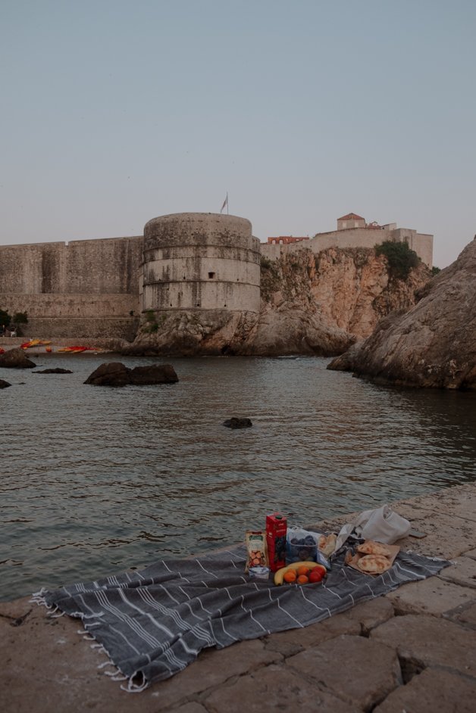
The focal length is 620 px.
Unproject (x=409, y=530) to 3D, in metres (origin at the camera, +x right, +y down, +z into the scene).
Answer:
(1.35, 1.38, 4.88)

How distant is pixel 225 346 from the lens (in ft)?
135

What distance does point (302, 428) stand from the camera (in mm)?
11445

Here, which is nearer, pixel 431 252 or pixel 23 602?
pixel 23 602

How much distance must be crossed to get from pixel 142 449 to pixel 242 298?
33.8 meters

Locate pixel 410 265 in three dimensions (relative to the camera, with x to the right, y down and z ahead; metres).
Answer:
(15.61, -8.27, 56.00)

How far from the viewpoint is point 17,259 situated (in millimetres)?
49875

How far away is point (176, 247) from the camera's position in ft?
136

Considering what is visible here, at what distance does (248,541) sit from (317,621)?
0.90 meters

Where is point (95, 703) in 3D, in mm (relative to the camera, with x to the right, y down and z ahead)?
(-605, 1479, 2633)

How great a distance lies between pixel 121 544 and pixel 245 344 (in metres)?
36.5

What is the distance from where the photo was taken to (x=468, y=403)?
15.0m

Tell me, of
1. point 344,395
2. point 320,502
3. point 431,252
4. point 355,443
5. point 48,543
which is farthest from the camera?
point 431,252

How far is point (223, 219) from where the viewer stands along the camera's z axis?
41.6 m

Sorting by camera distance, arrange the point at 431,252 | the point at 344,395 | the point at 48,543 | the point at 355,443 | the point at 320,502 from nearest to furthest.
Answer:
the point at 48,543 → the point at 320,502 → the point at 355,443 → the point at 344,395 → the point at 431,252

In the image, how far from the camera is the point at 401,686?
109 inches

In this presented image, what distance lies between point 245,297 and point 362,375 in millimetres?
20481

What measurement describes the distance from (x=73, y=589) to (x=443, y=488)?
15.5 feet

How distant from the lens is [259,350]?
135 feet

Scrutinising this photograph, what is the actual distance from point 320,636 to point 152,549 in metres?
2.25

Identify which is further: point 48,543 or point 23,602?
point 48,543

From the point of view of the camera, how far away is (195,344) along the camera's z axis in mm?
40094

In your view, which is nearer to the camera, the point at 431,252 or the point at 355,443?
the point at 355,443
